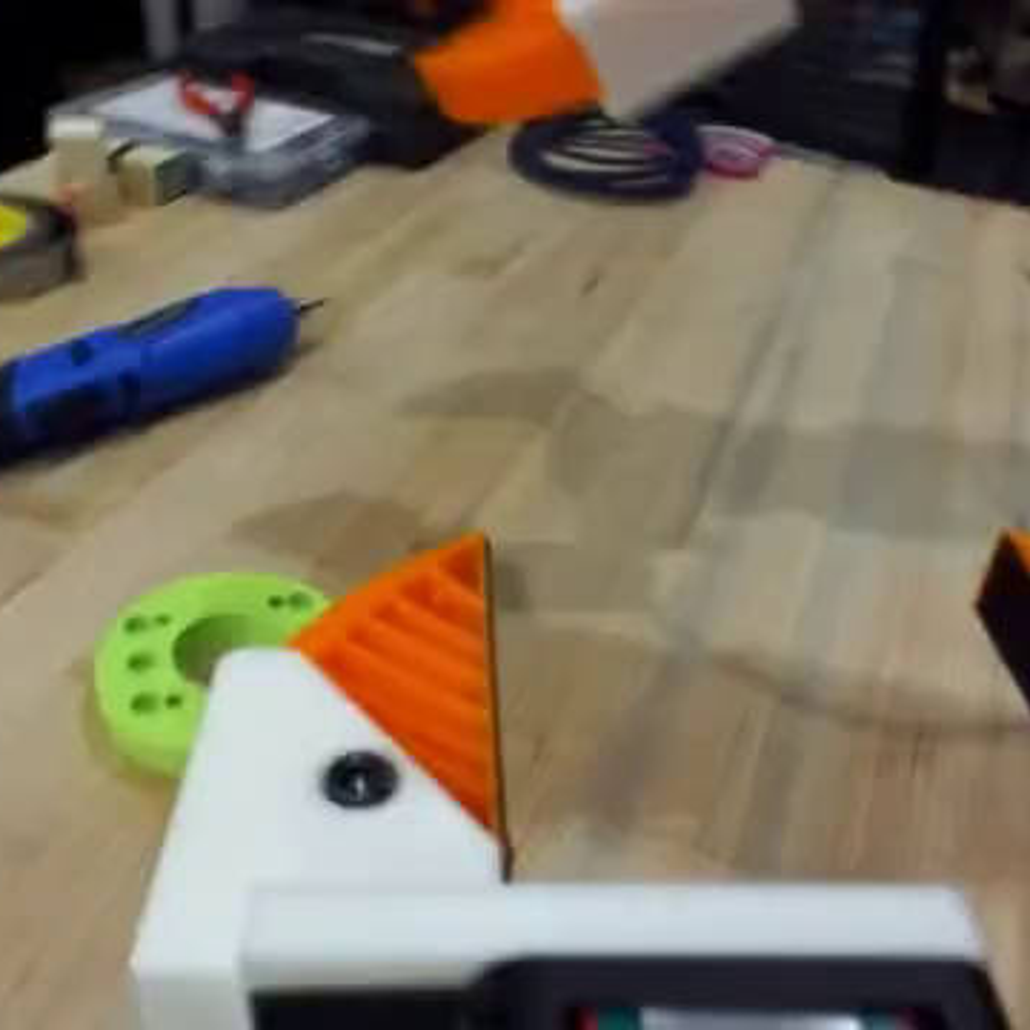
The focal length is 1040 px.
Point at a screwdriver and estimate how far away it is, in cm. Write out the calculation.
Location: (84, 384)
Opposite edges: (85, 334), (119, 432)
Apparent size = √((119 − 85)² + (432 − 334)²) = 104 px
True size ≈ 4.6 cm
Depth = focal length × true size ÷ apparent size = 1040 × 4.6 ÷ 104 = 46.0 cm
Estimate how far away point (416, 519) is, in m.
0.460
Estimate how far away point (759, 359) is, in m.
0.611
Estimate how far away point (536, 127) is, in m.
0.866
